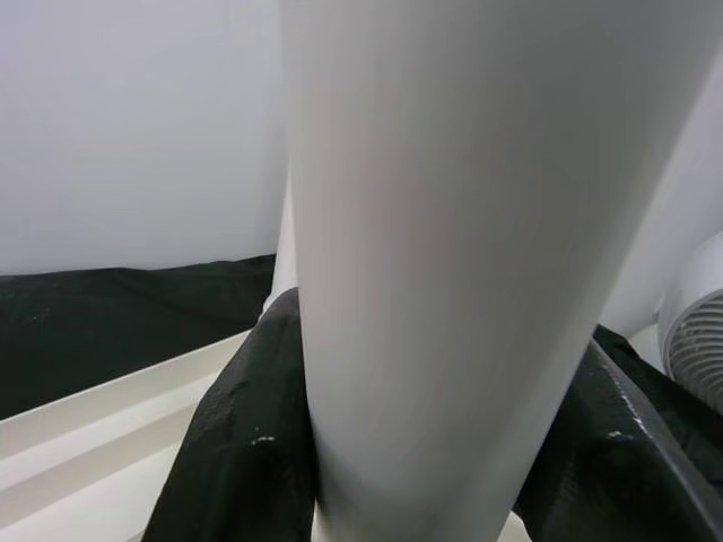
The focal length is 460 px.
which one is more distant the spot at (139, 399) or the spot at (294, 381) the spot at (139, 399)
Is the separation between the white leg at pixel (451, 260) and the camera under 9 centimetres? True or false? true
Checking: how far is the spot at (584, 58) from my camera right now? 4.1 centimetres
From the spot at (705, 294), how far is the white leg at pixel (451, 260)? 55.8 centimetres
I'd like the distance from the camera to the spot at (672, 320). 51.9 centimetres
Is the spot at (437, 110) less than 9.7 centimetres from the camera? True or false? true
